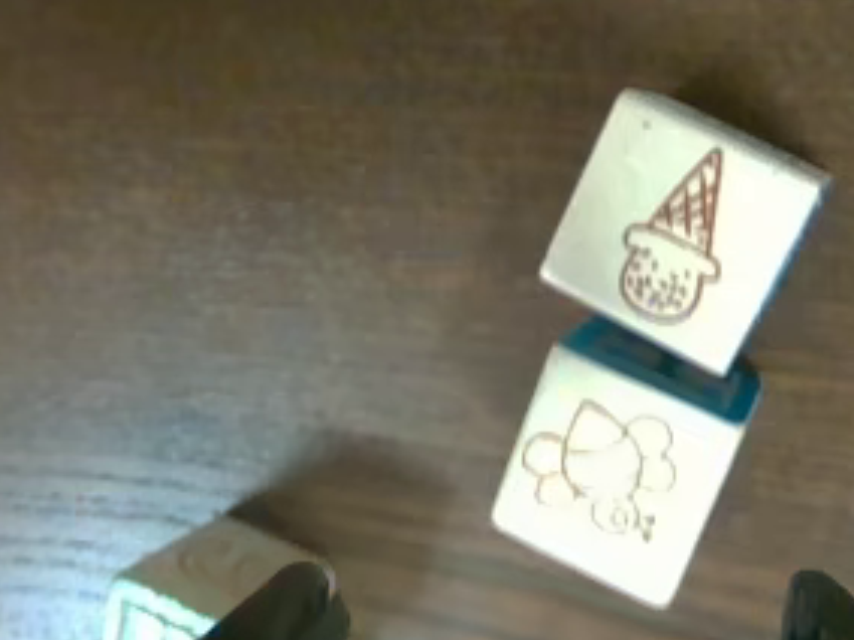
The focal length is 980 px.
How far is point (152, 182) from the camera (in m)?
0.199
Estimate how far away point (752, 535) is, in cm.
16.8
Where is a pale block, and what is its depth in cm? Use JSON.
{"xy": [689, 215], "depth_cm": 13.4}
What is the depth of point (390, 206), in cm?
18.3
